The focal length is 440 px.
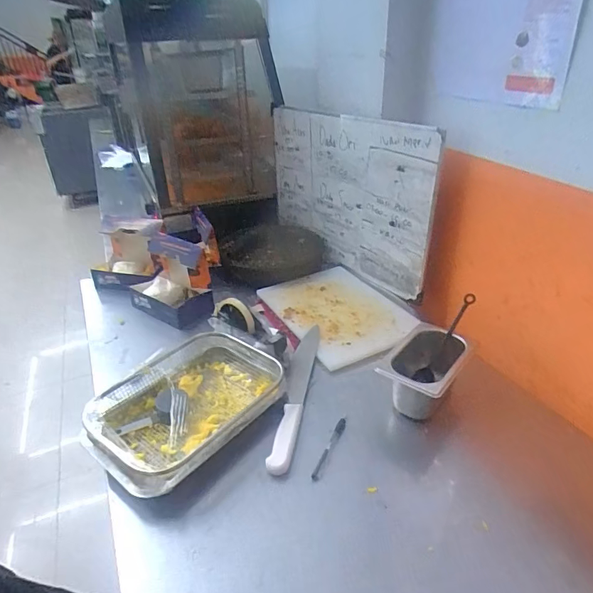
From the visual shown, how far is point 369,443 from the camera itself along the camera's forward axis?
69.3cm

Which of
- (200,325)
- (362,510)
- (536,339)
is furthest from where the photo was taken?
(200,325)

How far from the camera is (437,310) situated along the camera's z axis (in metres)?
1.000

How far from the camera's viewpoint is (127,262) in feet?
3.768

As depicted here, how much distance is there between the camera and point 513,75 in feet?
2.448

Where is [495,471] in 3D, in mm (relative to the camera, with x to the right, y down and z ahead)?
(288, 253, 632)

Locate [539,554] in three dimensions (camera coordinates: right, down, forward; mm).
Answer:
(301, 319, 540)

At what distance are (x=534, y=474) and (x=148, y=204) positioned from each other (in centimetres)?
149.2

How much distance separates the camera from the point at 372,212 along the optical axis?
106.1 centimetres

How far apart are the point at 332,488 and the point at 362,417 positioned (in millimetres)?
148

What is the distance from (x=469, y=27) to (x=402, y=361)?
68.3 cm

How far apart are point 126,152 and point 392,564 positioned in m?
2.507

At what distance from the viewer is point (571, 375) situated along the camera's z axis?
78.9 centimetres

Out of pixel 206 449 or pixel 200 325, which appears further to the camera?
pixel 200 325

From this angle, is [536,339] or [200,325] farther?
[200,325]

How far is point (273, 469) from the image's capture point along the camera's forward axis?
63.6 cm

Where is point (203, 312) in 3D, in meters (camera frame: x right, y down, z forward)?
(-0.207, 0.036, 0.972)

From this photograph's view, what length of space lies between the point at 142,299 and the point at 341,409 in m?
0.539

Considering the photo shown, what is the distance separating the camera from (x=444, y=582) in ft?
1.679

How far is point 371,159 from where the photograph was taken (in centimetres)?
100.7

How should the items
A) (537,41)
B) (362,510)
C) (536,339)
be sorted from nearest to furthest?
1. (362,510)
2. (537,41)
3. (536,339)

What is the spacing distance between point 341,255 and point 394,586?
2.741 feet

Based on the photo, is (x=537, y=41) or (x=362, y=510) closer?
(x=362, y=510)
